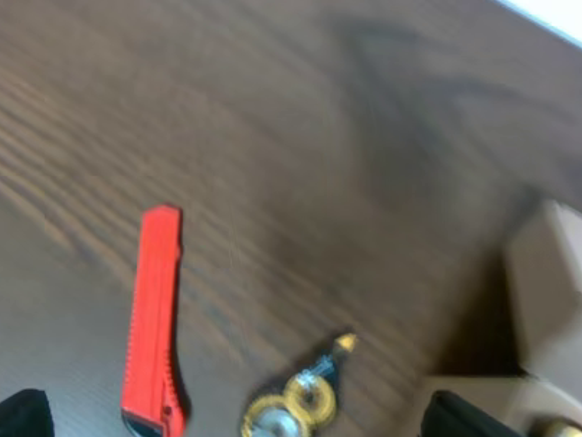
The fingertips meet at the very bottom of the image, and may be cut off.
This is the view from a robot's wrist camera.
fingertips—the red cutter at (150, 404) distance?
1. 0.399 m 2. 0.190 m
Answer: 2. 0.190 m
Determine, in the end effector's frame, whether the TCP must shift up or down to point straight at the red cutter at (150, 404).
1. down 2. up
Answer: 1. down
